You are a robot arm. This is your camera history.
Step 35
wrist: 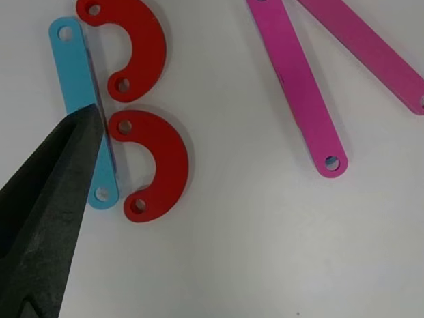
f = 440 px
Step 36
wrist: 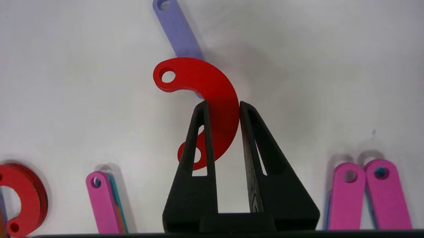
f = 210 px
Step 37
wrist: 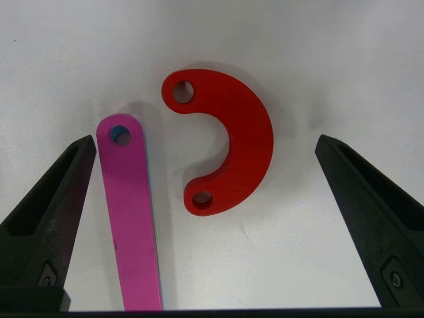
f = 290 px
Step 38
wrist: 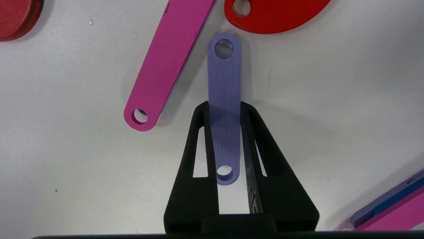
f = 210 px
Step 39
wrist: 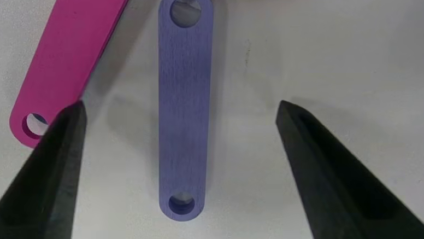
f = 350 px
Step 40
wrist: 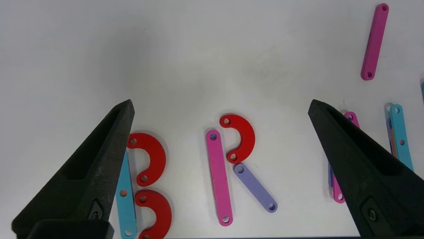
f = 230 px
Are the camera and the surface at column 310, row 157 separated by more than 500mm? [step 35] no
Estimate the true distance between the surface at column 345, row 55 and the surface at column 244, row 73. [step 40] The distance is about 169mm.
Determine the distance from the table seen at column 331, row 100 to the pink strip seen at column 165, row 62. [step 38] Straight line: 98mm.
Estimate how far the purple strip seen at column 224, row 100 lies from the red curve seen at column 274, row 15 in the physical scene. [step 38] I'd say 49mm.
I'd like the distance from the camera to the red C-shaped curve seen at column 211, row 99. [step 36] 130mm, roughly.
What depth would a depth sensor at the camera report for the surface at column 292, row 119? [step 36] Roughly 160mm from the viewpoint.
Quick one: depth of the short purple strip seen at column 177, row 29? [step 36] Around 160mm.
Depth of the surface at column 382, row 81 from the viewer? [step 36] Roughly 149mm.
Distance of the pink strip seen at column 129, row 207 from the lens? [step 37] The pink strip seen at column 129, row 207 sits about 128mm away.
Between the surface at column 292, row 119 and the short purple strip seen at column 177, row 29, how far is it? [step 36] The distance is about 110mm.
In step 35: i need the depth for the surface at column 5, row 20 Estimated at 286mm.
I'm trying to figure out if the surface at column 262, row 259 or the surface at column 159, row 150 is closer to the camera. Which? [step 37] The surface at column 159, row 150.
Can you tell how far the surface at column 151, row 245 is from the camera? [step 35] Somewhere near 291mm.
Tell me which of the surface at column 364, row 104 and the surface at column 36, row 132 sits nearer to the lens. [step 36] Pretty sure it's the surface at column 364, row 104.
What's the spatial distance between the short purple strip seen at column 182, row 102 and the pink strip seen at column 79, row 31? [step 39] Looks like 43mm.
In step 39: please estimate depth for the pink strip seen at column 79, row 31 112mm, roughly.
